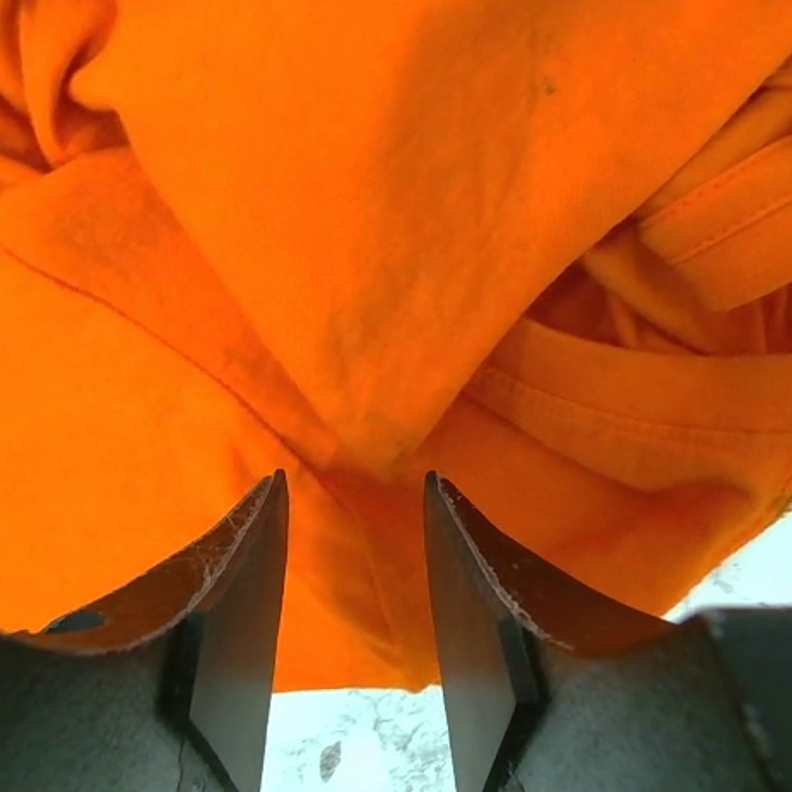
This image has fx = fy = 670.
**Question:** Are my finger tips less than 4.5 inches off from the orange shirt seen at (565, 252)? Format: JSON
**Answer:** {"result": true}

